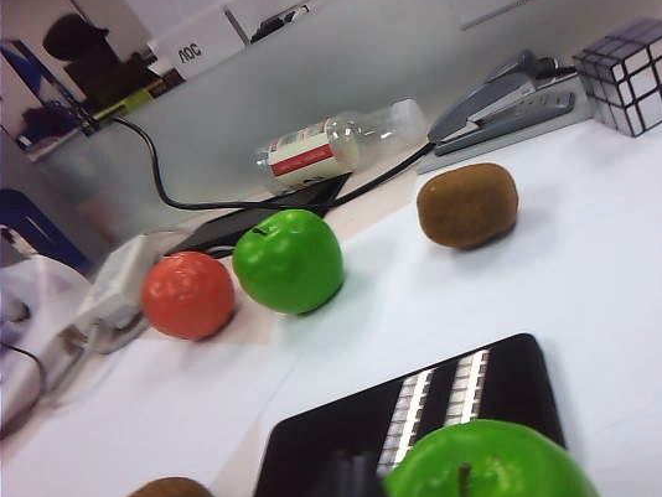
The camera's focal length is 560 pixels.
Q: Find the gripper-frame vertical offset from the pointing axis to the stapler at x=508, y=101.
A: 7.2cm down.
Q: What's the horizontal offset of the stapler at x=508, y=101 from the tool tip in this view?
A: 9.2cm to the right.
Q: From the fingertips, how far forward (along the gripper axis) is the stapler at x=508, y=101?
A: 42.6cm.
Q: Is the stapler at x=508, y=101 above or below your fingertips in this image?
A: Above.
